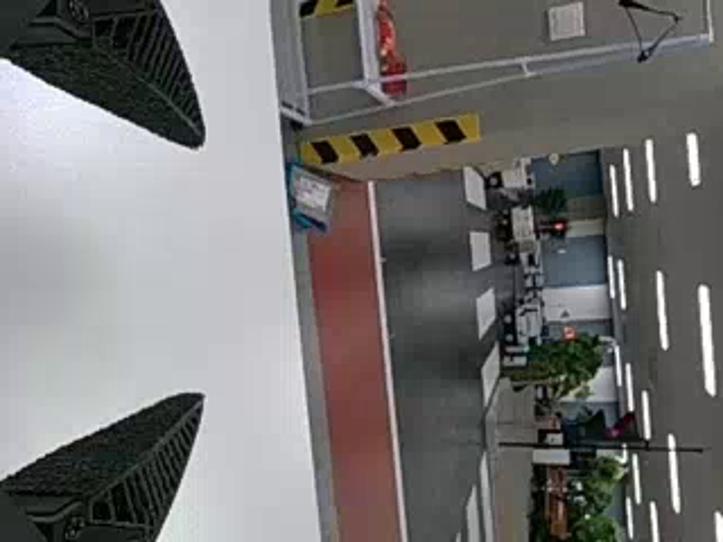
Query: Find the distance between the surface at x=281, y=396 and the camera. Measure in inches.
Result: Maybe 17.2 inches.
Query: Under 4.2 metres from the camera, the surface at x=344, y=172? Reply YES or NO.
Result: YES
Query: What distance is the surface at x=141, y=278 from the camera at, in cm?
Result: I'd say 30.7 centimetres.
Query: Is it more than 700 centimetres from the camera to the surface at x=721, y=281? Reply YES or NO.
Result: NO
